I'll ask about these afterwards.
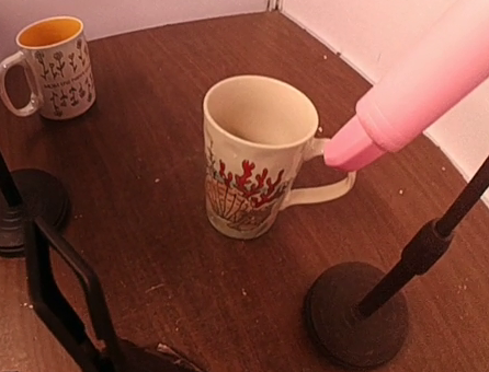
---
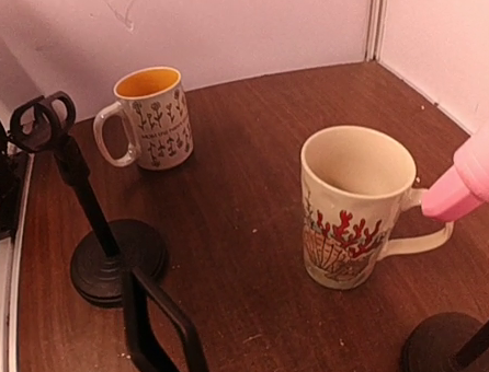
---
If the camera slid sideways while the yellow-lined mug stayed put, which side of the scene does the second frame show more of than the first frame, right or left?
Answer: left
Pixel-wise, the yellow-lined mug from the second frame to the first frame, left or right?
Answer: left
